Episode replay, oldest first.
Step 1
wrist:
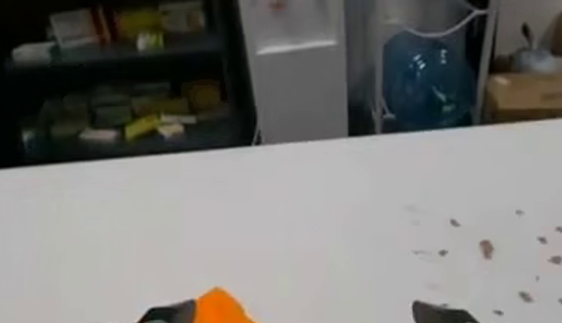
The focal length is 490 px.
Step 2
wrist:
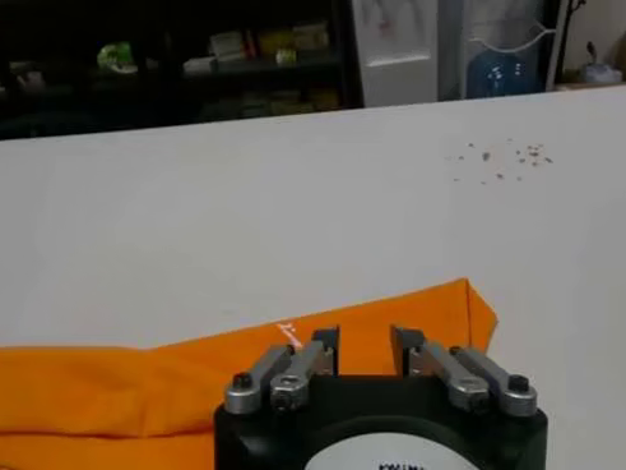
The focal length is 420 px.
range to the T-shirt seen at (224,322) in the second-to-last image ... 11.5 inches
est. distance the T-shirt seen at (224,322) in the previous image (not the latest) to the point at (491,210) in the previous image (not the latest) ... 8.1 inches
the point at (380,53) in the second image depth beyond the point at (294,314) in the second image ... 47.0 inches
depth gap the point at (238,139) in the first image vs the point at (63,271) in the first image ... 52.0 inches
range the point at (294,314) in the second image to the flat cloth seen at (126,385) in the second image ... 5.8 inches
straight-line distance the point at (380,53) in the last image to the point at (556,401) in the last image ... 60.3 inches
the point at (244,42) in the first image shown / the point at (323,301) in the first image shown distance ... 49.7 inches
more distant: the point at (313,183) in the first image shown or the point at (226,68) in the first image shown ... The point at (226,68) in the first image shown
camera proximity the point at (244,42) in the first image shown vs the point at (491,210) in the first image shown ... The point at (491,210) in the first image shown
